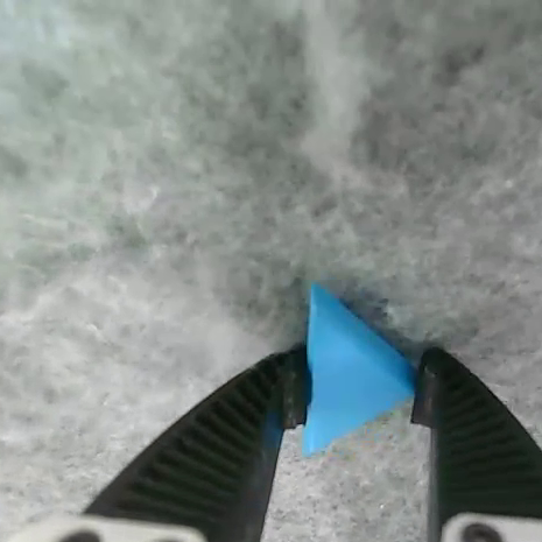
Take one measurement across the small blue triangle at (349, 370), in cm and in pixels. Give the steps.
True size ≈ 2.4 cm
Opposite edges: (308, 369), (413, 373)
Size in pixels = √((413 − 308)² + (373 − 369)²) = 105 px
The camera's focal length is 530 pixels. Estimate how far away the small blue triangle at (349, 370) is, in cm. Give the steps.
Distance = focal length × true size ÷ size in pixels = 530 × 2.4 ÷ 105 = 12.1 cm
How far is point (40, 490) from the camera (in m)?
0.153
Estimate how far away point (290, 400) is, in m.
0.112
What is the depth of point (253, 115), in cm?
8.9
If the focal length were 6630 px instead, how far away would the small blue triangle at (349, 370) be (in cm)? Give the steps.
Distance = focal length × true size ÷ size in pixels = 6630 × 2.4 ÷ 105 = 151.5 cm
